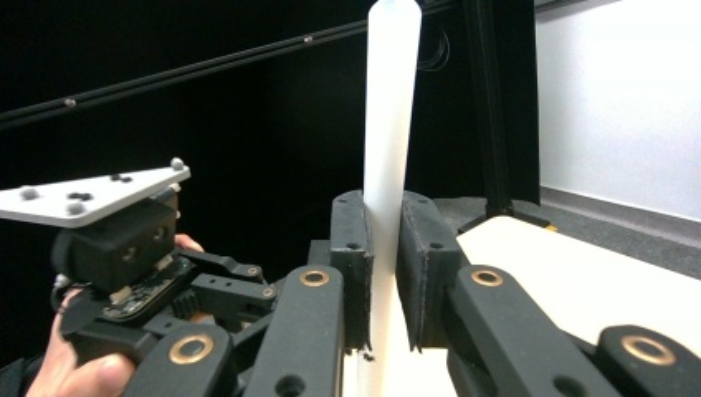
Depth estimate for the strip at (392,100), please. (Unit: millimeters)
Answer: approx. 81 mm
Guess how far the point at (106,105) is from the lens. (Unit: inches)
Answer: approx. 41.0 in
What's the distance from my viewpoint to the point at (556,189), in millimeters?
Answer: approx. 1785 mm
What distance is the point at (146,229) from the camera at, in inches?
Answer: approx. 7.0 in
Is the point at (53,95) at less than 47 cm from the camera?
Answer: no
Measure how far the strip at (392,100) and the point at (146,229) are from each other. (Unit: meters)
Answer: approx. 0.152 m
